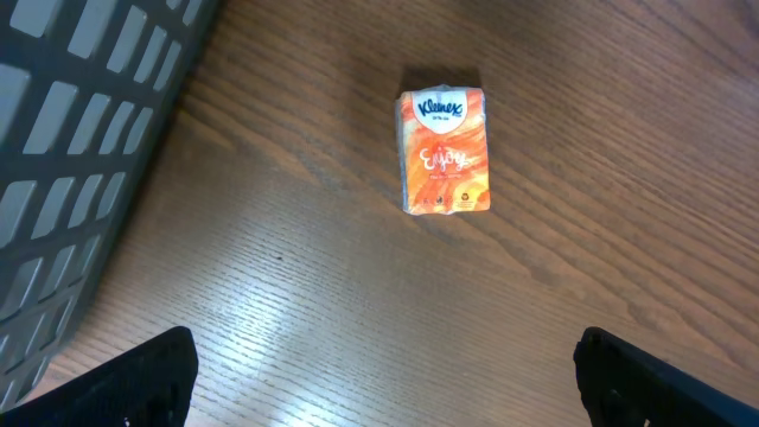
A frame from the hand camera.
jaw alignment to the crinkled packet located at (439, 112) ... right 1.3 inches, up 1.0 inches
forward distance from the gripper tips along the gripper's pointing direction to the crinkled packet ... 6.4 inches
